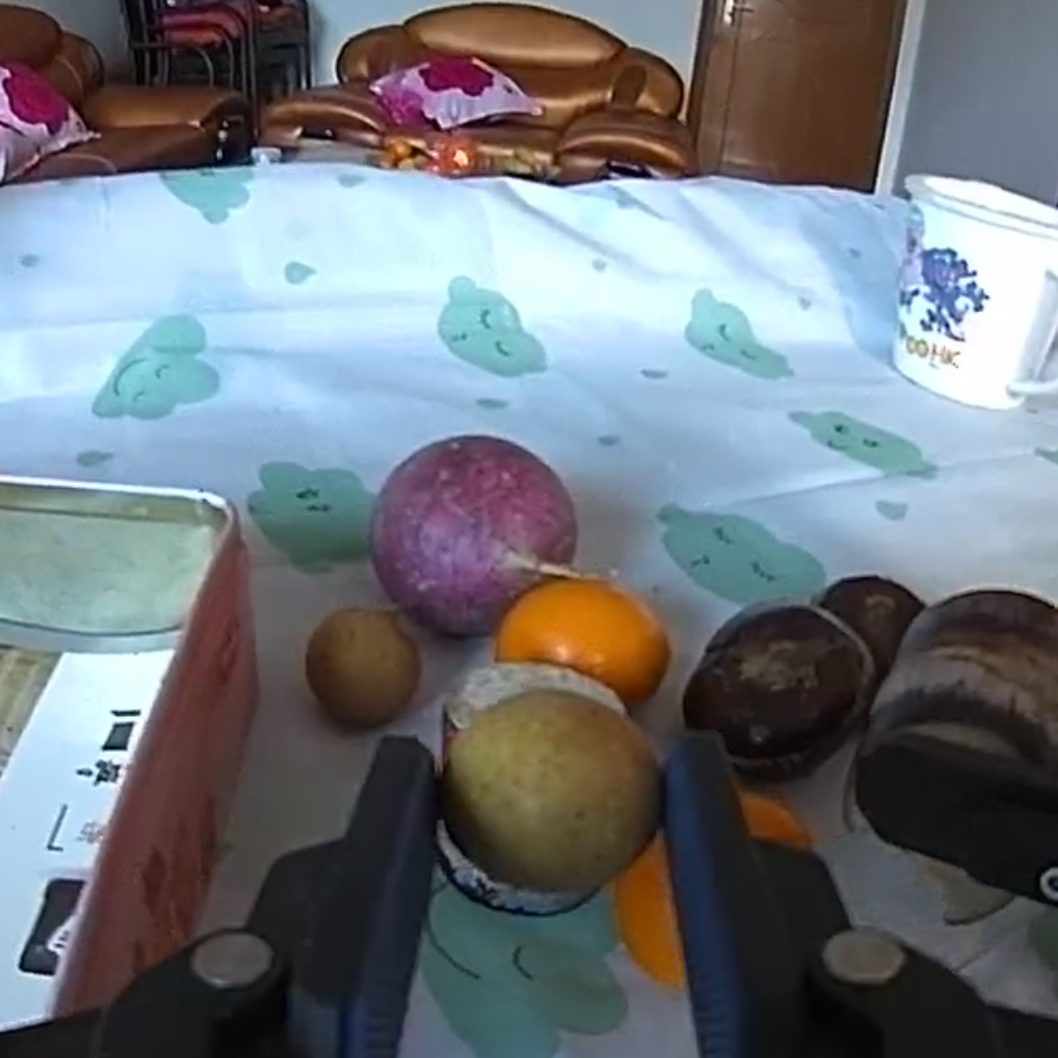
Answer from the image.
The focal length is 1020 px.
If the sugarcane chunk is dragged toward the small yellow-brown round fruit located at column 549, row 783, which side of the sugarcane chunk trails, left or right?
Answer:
Right.
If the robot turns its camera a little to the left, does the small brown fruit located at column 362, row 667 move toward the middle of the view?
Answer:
Yes.
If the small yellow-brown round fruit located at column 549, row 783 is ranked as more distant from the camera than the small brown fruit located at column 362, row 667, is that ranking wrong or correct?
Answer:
Wrong.
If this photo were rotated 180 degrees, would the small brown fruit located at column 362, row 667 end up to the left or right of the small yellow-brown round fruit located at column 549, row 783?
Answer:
Right.
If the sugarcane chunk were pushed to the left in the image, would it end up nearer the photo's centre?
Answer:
Yes.
